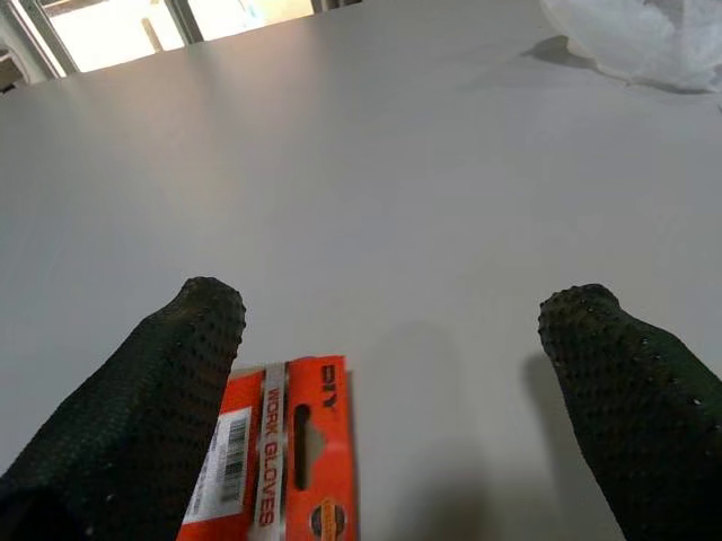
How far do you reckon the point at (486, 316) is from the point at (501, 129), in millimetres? 133 millimetres
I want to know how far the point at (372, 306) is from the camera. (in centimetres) 16 centimetres
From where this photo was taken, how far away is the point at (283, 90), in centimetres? 38 centimetres
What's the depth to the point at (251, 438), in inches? 5 inches
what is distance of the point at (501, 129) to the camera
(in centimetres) 24 centimetres
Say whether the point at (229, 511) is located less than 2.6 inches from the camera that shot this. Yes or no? No
